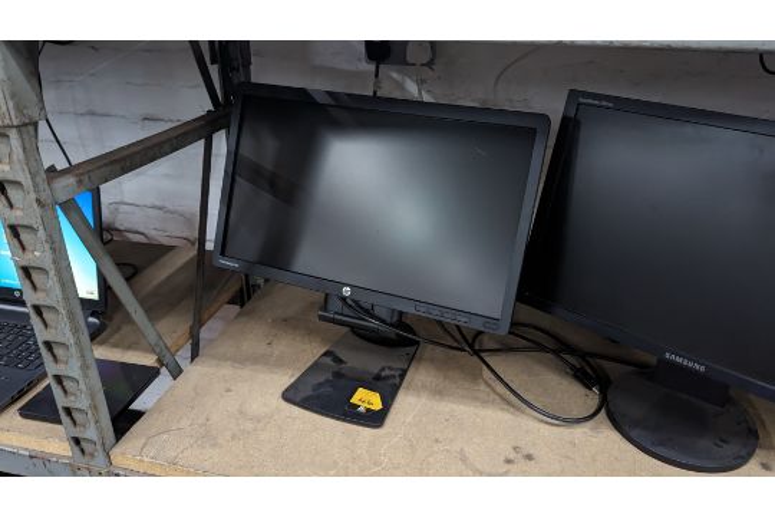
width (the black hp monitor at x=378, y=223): 474 mm
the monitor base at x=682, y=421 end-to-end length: 228 mm
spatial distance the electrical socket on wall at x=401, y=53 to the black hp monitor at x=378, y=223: 410 mm
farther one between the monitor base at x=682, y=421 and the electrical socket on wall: the electrical socket on wall
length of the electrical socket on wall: 129 mm
